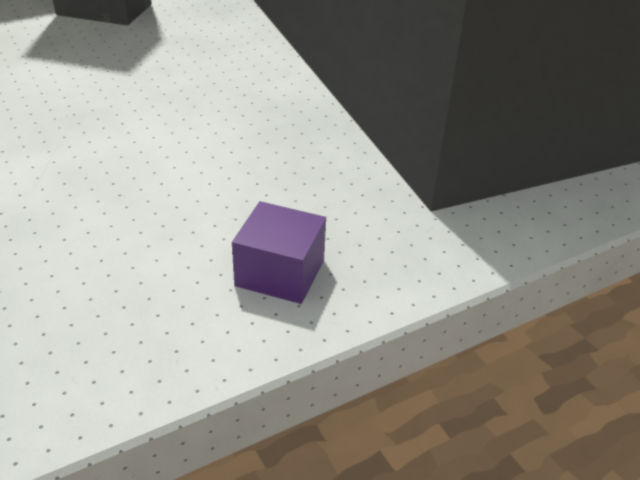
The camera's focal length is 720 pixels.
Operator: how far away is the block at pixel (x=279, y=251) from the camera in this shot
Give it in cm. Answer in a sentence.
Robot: I'd say 26 centimeters.
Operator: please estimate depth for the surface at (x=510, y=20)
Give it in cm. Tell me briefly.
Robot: 27 centimeters, roughly.
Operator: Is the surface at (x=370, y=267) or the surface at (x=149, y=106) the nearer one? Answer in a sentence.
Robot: The surface at (x=370, y=267) is in front.
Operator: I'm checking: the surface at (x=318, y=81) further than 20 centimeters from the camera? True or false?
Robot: True.
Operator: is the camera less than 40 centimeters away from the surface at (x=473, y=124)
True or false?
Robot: True.
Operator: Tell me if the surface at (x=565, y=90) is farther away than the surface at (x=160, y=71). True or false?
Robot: False.
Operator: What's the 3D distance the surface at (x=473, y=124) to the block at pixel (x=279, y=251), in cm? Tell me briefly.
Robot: Estimated: 10 centimeters.
